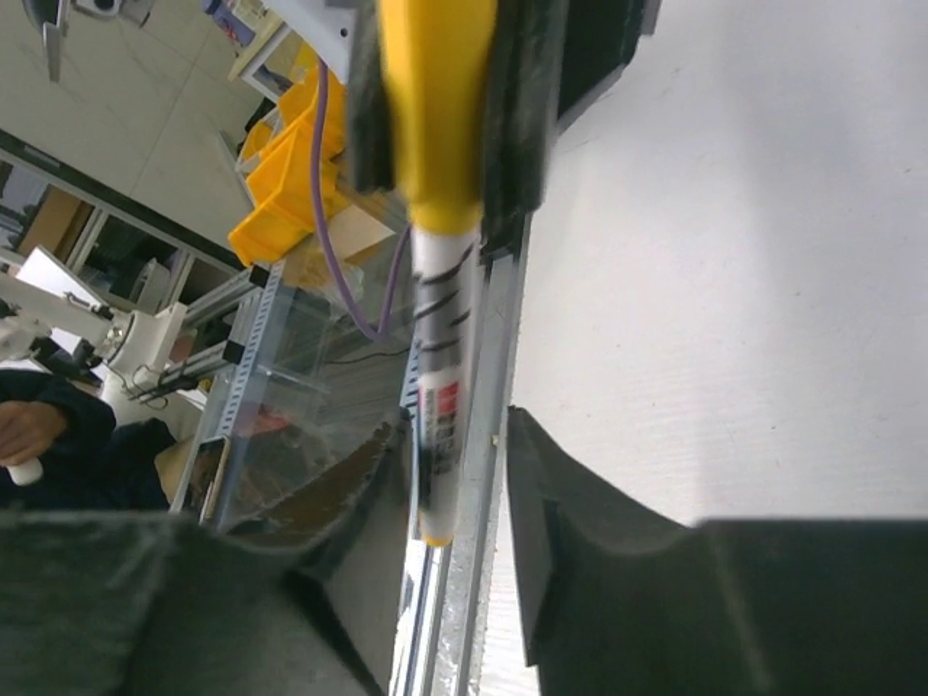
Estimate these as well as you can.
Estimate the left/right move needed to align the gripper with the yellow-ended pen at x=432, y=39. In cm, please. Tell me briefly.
Best guess: 0.2 cm to the left.

